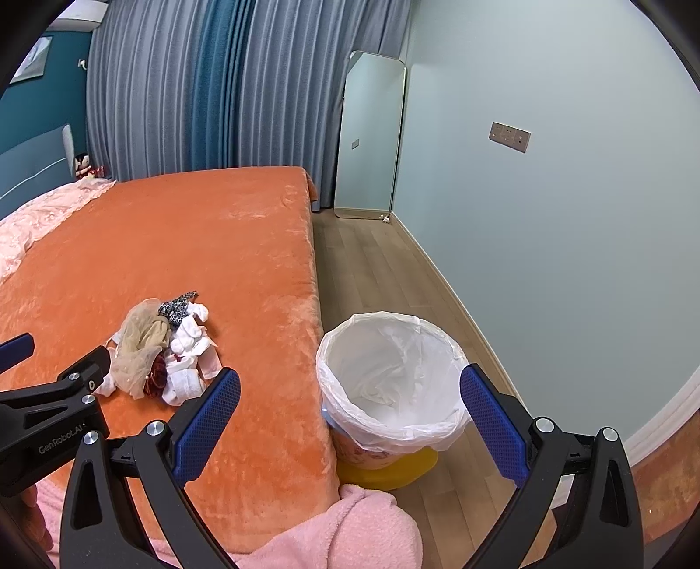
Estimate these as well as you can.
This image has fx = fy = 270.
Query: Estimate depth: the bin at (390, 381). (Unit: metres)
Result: 0.576 m
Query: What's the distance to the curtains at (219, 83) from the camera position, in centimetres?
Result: 136.8 cm
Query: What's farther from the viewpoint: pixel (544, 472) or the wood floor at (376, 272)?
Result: the wood floor at (376, 272)
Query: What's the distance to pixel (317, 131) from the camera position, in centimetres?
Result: 178.9 cm
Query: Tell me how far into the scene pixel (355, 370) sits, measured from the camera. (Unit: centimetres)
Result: 55.1 cm
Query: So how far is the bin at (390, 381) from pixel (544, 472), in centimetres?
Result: 55.1 cm
